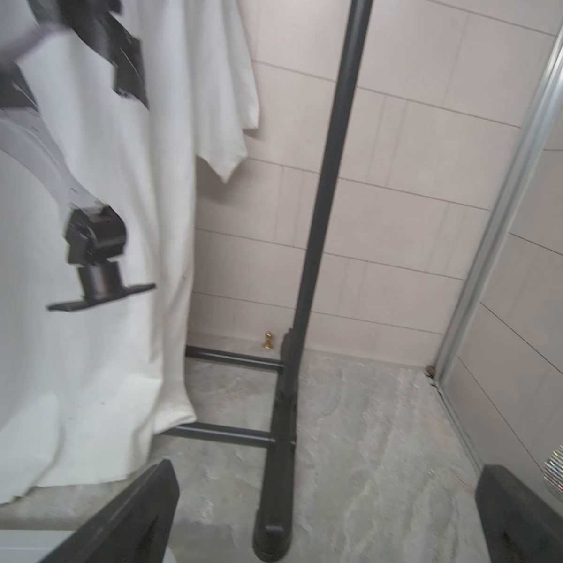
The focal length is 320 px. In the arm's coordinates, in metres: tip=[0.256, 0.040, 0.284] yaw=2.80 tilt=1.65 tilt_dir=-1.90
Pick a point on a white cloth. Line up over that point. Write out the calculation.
White cloth: pixel (57, 391)
Going straight down, the gripper lands: below the image
Error right in the image ≈ -0.290 m
Error up in the image ≈ 0.237 m
Image right, in the arm's axes = (cos(yaw), sin(yaw)) = (cos(2.80), sin(2.80)) = (-0.942, 0.335)
Image up, in the arm's axes = (-sin(yaw), cos(yaw)) = (-0.335, -0.942)
Move = error right × image right + error up × image up = -0.290 × (-0.942, 0.335) + 0.237 × (-0.335, -0.942) = (0.194, -0.320) m
Goal = tip + move = (0.256, 0.040) + (0.194, -0.320) = (0.450, -0.280) m
Length of the move = √(0.194² + (-0.320)²) = 0.374 m
Already lined up (within 0.02 m)? 0.374 ≥ 0.02, so no
